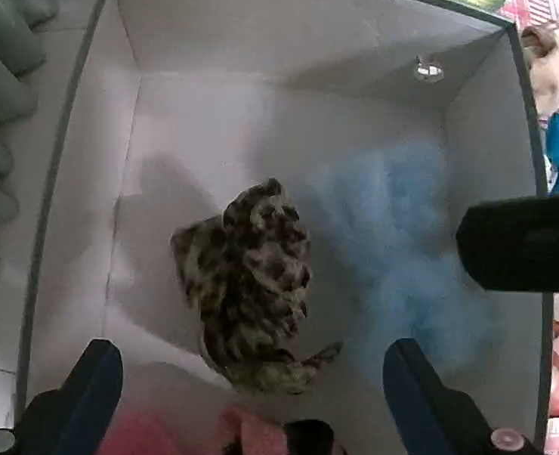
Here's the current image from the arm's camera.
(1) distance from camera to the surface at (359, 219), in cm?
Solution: Close to 23cm.
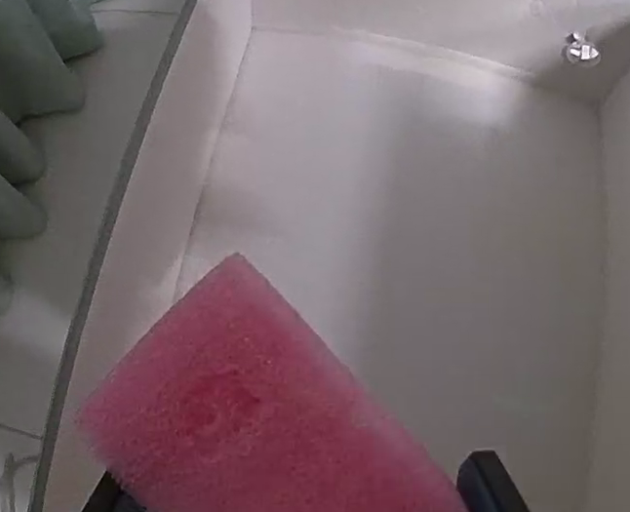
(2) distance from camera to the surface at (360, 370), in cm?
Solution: Close to 26cm.
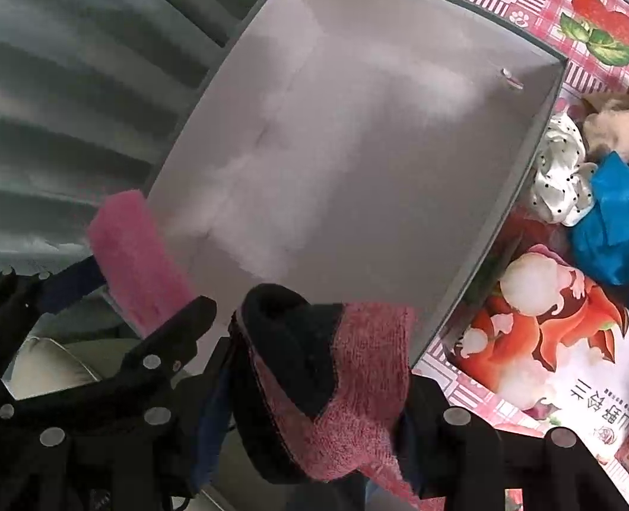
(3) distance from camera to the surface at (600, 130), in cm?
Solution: Close to 19cm.
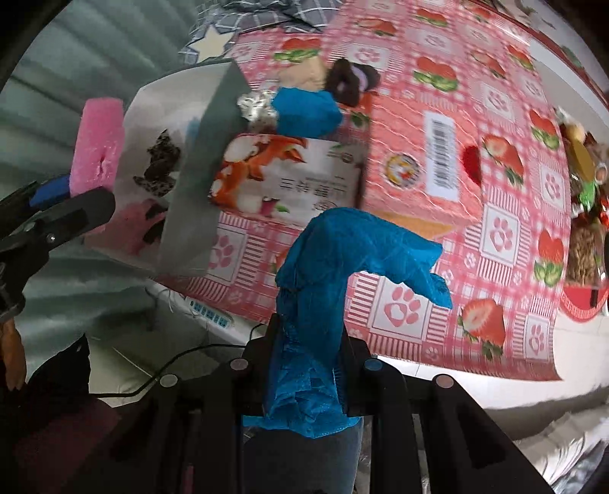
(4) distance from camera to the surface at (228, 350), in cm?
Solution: Close to 89cm.
